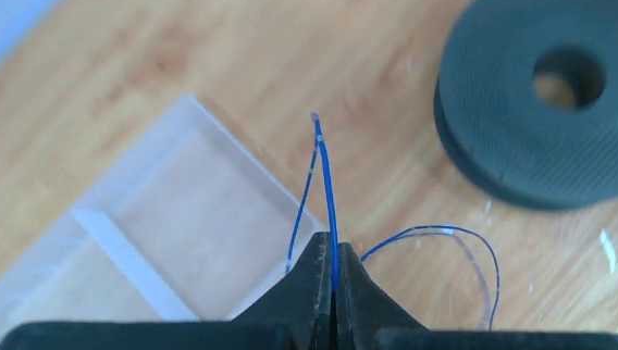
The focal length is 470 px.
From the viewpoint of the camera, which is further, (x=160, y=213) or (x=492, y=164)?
(x=160, y=213)

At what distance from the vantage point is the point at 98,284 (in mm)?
455

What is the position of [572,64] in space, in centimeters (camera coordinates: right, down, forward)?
(22.2, -9.3, 38.3)

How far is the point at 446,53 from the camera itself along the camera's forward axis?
1.217ft

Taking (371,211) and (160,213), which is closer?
(371,211)

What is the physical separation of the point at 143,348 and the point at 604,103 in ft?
1.292

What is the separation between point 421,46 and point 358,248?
0.201m

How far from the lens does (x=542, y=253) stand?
1.283 ft

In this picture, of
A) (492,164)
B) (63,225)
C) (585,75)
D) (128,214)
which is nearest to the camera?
(492,164)

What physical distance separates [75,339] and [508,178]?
352mm

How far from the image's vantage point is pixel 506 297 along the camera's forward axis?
1.280 ft

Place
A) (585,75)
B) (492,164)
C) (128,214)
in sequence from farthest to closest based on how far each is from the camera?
(128,214) → (585,75) → (492,164)

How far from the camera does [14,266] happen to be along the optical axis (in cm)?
41.8

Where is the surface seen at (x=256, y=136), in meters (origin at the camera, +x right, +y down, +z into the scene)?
(-0.050, -0.037, 0.458)

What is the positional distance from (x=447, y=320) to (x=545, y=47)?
23.7 cm

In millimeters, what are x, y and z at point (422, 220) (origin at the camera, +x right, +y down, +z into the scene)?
(102, 41, 415)

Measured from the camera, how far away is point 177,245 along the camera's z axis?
44.9cm

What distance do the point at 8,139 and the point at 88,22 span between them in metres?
0.149

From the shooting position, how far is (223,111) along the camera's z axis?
1.538 ft

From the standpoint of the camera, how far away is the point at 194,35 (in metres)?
0.490

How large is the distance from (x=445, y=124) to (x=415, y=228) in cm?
9.6

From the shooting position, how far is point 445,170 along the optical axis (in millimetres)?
420

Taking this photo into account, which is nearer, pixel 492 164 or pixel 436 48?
pixel 492 164
